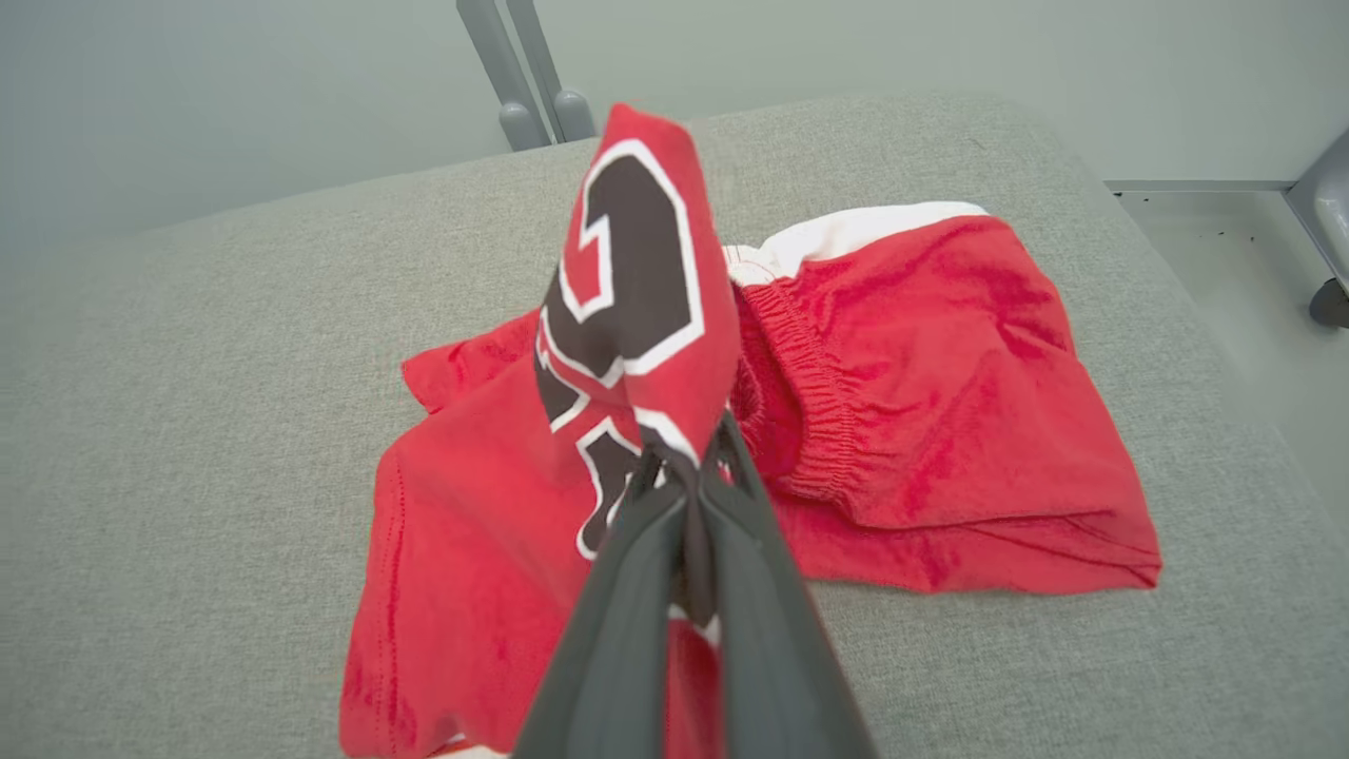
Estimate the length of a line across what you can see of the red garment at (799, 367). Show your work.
Physical span ≈ 30.0 cm
Endpoints: (377, 475), (1059, 302)
Apparent span = √((1059 − 377)² + (475 − 302)²) = 704 px
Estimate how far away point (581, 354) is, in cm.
10.5
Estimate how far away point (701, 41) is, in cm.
57.4
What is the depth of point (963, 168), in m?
0.318
